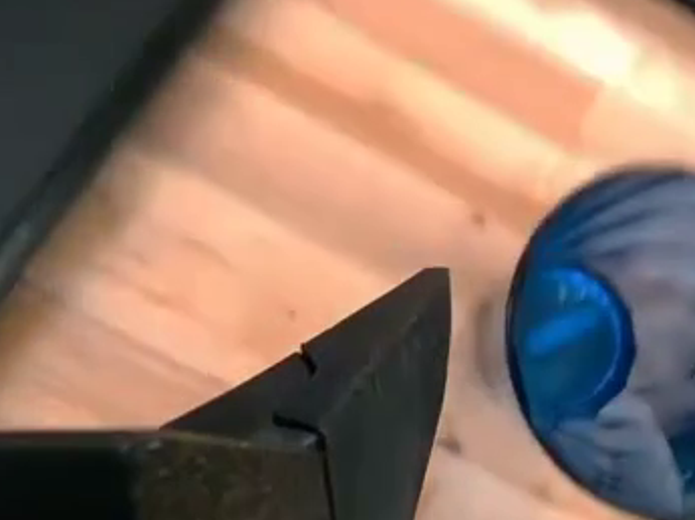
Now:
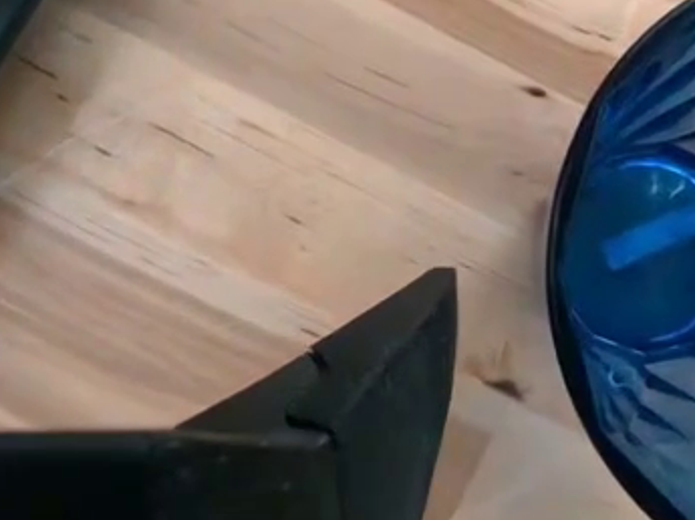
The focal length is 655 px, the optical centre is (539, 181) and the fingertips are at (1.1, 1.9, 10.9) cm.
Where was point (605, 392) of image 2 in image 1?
[545, 431]
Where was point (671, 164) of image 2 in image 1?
[580, 276]
